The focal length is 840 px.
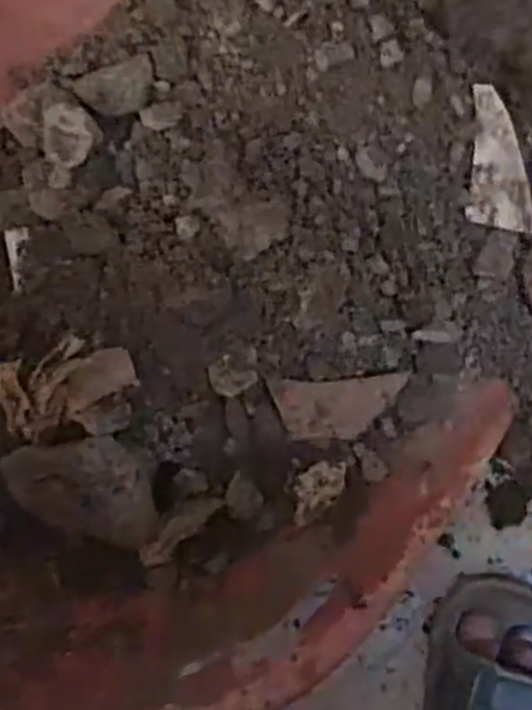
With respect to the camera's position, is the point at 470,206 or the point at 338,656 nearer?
the point at 338,656

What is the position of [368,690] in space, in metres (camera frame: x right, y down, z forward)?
(0.074, 0.242, 0.597)

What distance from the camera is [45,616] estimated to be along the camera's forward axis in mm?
554

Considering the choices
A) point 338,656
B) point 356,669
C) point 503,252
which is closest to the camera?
point 338,656

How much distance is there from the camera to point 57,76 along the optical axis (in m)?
0.543

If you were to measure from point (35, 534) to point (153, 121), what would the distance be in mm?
286

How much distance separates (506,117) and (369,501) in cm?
26.4

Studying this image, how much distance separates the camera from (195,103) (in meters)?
0.541

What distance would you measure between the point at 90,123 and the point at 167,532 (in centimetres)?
26.0

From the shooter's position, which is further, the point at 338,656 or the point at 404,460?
the point at 404,460

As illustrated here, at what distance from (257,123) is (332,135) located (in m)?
0.048

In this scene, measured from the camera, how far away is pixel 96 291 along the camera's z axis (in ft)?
1.754

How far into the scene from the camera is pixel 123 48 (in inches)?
21.72

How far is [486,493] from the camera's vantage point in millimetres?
573

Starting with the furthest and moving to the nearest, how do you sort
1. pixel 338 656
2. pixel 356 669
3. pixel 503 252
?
pixel 356 669 → pixel 503 252 → pixel 338 656

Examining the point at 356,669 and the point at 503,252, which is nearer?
the point at 503,252

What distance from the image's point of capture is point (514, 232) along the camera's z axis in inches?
21.30

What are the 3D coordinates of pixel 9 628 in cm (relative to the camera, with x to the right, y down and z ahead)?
(-15.7, 17.0, 53.6)

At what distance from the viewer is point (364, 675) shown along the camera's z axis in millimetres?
596

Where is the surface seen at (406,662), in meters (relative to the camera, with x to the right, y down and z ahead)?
(0.101, 0.220, 0.589)

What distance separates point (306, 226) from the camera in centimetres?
51.7

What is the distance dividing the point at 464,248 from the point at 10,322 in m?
0.291

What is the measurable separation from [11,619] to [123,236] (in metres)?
0.249
